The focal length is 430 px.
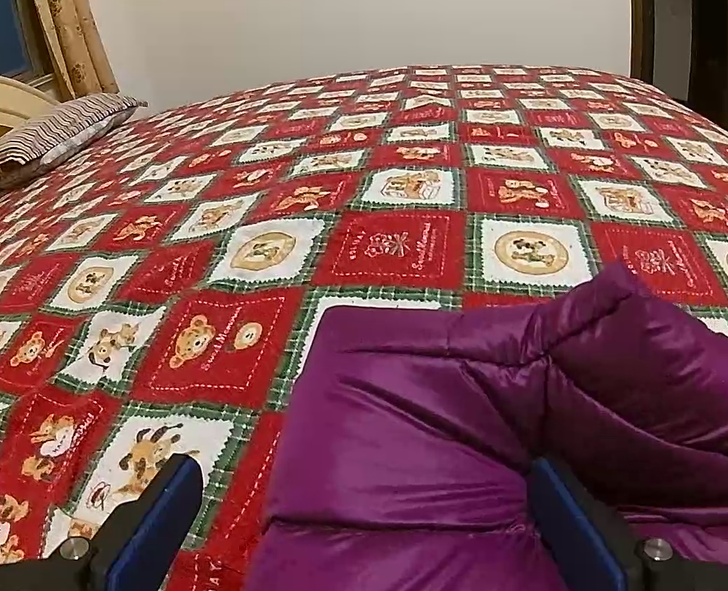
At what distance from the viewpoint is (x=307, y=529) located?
3.57 inches

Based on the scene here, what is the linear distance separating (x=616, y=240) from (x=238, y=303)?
0.884 ft

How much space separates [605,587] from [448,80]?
0.93 metres

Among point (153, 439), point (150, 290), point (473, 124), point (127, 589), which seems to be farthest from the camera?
point (473, 124)

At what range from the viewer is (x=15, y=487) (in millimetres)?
168

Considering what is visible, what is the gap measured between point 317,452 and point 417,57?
189.7 cm

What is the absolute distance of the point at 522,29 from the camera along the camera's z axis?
1554 millimetres

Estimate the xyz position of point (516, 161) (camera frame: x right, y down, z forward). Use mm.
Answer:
(152, -137, 400)

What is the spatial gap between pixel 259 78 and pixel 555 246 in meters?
1.74

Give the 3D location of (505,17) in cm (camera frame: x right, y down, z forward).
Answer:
(61.2, -123.7, 152.5)

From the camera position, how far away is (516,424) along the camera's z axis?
0.356 ft

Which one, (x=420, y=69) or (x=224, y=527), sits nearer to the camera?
(x=224, y=527)

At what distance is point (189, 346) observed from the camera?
246 millimetres

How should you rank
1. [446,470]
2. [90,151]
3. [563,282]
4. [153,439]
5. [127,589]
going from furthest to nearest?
[90,151] → [563,282] → [153,439] → [446,470] → [127,589]

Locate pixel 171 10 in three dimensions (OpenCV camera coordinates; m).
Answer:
(-0.799, -1.230, 1.388)

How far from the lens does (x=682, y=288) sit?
22.8 cm

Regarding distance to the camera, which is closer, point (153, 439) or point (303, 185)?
point (153, 439)

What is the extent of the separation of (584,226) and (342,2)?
1677 mm

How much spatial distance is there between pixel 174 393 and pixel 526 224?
26.1 cm

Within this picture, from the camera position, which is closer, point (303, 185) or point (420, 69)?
point (303, 185)

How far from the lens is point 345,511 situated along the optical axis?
9.2cm

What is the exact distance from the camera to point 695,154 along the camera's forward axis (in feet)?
1.35

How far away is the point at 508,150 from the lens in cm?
42.8
